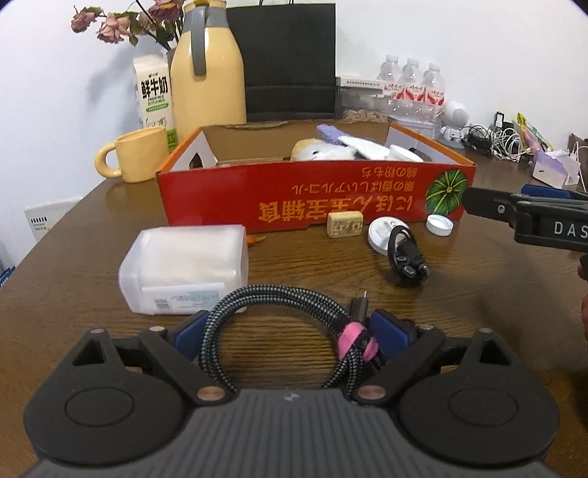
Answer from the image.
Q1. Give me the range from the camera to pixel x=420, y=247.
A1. 24.1 centimeters

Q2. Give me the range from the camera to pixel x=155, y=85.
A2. 44.5 centimeters

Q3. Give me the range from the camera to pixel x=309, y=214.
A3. 25.2 centimeters

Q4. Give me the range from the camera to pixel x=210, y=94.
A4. 39.6 centimeters

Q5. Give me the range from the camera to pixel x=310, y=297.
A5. 14.9 centimeters

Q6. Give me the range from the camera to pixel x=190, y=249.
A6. 17.0 centimeters

